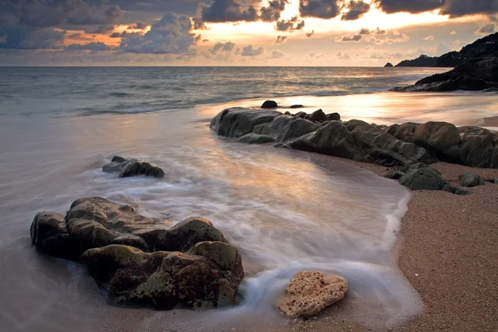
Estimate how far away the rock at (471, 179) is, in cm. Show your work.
Edges: (458, 182), (482, 177)
True size ~ 34.8 cm
Size in the image = sqrt((482 - 458)**2 + (182 - 177)**2) = 25 px
Focal length ~ 390 px
Depth = focal length * true size / size in the image = 390 * 34.8 / 25 = 542.9 cm
